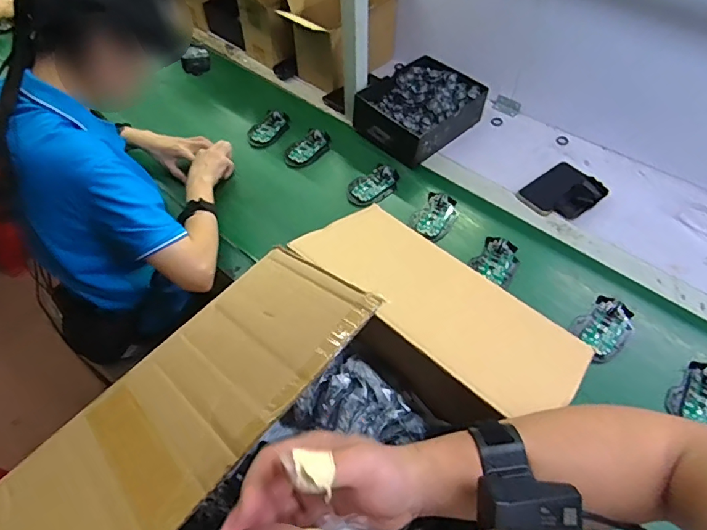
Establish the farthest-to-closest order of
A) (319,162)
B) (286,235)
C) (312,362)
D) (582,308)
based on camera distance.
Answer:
(319,162) → (286,235) → (582,308) → (312,362)

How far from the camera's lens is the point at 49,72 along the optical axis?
2.288 ft

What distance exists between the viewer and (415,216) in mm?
908

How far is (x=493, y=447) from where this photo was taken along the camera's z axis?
0.38 metres

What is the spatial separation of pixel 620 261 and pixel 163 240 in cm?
76.6

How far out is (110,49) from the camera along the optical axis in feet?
2.28

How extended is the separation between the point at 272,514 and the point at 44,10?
28.93 inches

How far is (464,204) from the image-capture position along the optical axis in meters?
0.92

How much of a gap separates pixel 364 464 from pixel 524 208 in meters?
0.70

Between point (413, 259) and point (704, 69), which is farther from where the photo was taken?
point (704, 69)

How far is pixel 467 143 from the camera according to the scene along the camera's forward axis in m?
1.03

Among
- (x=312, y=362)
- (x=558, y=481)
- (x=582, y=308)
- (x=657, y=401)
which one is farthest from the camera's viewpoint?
(x=582, y=308)

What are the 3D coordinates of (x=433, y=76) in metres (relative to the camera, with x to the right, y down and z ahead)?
(0.178, -0.429, 1.048)

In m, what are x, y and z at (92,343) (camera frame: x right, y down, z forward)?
(-0.558, 0.164, 1.004)

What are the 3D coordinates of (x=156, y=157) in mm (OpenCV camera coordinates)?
(-412, -227, 960)

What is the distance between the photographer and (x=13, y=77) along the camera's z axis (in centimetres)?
69.4

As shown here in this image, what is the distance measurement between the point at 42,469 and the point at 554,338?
0.54 metres

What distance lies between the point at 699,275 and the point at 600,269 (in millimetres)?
153

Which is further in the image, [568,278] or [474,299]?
[568,278]

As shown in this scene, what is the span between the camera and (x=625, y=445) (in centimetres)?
36.6

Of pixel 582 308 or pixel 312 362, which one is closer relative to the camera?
pixel 312 362

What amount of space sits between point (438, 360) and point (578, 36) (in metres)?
0.82

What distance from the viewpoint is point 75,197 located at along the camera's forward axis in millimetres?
687
